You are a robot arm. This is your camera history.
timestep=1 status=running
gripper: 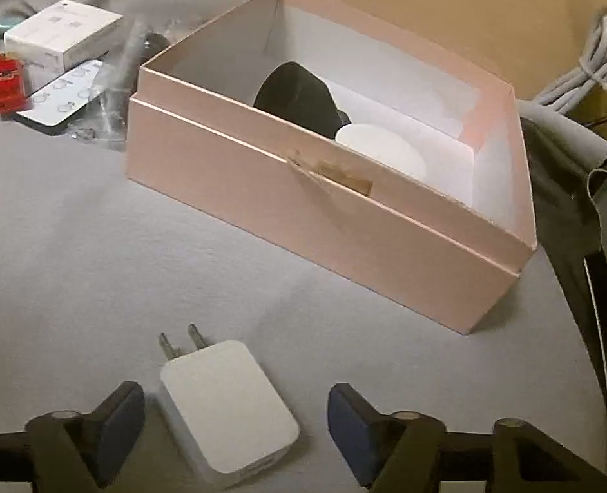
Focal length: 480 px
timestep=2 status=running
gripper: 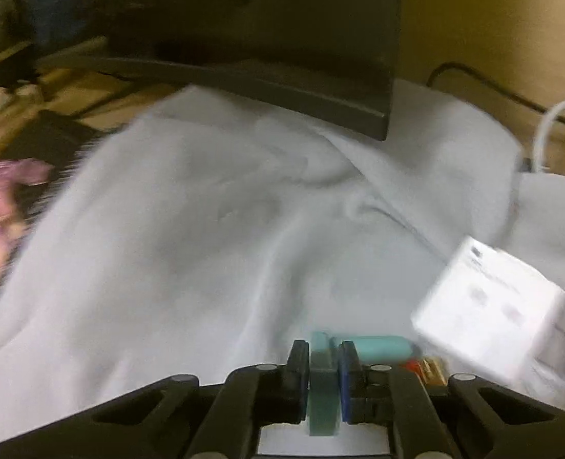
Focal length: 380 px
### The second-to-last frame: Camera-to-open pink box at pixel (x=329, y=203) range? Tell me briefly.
Close to 0.204 m.

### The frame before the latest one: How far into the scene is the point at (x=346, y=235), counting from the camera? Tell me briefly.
0.212 m, roughly.

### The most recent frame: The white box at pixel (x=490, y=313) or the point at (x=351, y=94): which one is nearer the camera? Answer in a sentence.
The white box at pixel (x=490, y=313) is nearer the lens.

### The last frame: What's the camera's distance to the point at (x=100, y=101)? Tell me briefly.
Looks like 0.467 m.

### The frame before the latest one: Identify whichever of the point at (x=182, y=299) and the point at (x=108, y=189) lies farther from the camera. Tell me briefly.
the point at (x=108, y=189)

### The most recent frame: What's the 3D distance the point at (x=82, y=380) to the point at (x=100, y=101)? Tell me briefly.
Just about 0.402 m.

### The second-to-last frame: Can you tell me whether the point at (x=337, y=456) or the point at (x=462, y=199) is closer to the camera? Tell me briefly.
Should be the point at (x=337, y=456).

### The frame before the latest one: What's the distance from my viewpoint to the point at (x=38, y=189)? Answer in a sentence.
That's 0.209 m.

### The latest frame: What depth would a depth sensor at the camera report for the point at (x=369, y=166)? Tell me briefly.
Depth: 0.228 m.

